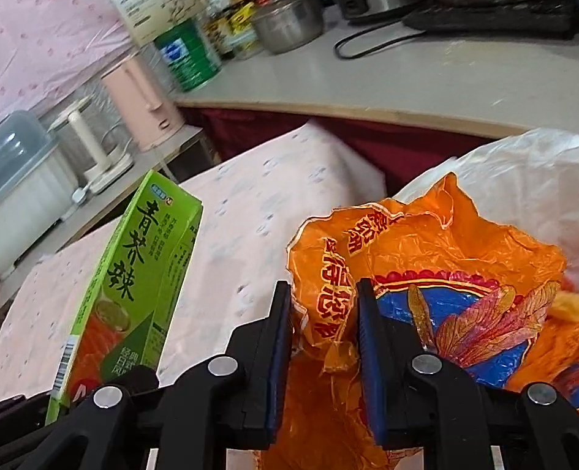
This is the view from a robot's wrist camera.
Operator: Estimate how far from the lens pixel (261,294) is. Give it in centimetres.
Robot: The depth is 32.1 centimetres.
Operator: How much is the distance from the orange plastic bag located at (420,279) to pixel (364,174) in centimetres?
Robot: Close to 38.6 centimetres.
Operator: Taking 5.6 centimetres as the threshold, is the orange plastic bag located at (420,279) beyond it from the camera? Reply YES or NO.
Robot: YES.
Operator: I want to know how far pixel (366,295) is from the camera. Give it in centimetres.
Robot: Depth: 10.5 centimetres.
